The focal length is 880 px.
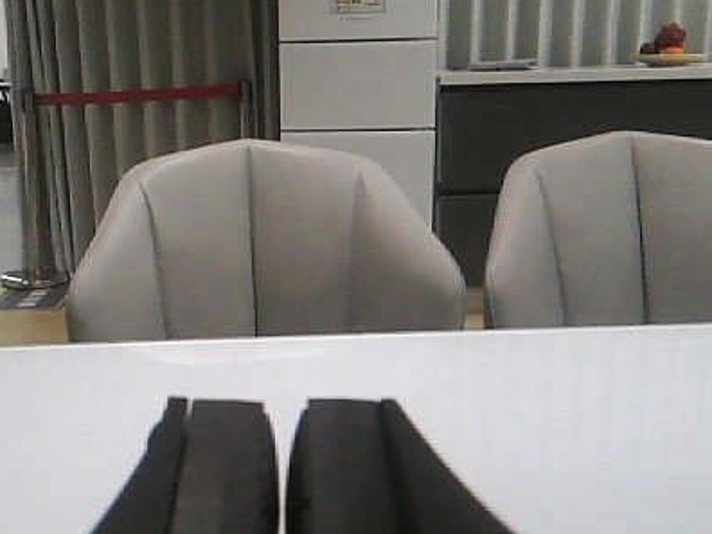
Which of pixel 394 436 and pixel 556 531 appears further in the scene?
pixel 556 531

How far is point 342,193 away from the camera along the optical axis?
117.3 centimetres

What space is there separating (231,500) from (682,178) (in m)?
1.251

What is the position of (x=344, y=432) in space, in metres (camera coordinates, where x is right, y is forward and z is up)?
(-0.001, 0.108, -0.020)

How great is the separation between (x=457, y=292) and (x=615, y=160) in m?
0.335

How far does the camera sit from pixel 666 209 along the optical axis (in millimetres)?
1247

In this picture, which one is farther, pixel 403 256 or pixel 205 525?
pixel 403 256

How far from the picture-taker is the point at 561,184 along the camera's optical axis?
1.229m

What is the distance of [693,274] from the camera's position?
123.5 cm

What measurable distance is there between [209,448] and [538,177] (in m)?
1.168

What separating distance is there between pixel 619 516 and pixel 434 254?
0.590 meters

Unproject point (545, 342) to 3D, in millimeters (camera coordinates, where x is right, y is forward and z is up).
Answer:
(183, 879, -73)

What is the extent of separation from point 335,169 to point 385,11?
2.227 m

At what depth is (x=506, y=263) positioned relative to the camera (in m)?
1.137

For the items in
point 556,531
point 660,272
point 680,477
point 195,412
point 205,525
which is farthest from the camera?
point 660,272

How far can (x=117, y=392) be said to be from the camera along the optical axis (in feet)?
2.420

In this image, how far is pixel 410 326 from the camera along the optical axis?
3.670 ft

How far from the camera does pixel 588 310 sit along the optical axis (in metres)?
1.225

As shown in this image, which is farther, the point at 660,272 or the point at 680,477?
the point at 660,272

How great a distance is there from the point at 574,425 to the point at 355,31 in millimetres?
2775

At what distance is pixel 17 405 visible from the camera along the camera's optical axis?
0.706 meters

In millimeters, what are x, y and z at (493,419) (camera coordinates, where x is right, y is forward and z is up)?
(106, 699, -119)

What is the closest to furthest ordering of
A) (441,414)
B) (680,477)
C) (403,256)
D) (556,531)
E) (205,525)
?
(205,525), (556,531), (680,477), (441,414), (403,256)
